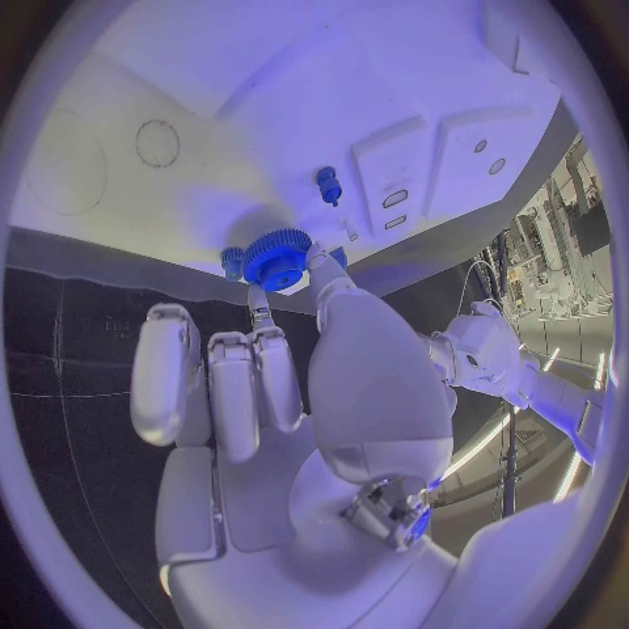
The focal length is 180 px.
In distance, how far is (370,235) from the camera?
197 millimetres

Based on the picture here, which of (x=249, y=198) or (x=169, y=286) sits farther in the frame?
(x=169, y=286)

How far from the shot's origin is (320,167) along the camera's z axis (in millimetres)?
101

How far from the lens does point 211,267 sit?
0.165 meters

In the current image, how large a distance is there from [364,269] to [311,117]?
9.81 inches

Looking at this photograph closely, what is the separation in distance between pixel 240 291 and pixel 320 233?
0.133 metres

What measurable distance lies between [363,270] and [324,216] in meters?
0.177

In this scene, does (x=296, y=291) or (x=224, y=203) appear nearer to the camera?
(x=224, y=203)

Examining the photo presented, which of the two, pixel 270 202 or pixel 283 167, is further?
pixel 270 202

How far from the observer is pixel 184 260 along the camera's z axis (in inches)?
5.40

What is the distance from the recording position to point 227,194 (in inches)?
3.86

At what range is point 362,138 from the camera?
86 mm

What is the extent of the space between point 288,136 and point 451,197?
0.177m

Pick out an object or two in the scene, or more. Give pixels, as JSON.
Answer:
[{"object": "blue gear", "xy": [277, 257]}]

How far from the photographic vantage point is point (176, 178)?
72mm

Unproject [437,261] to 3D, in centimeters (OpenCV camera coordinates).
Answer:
(32.5, -10.8, 37.2)

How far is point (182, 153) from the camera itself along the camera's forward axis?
0.204ft

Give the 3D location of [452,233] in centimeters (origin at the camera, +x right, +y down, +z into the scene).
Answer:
(25.5, -11.5, 24.0)
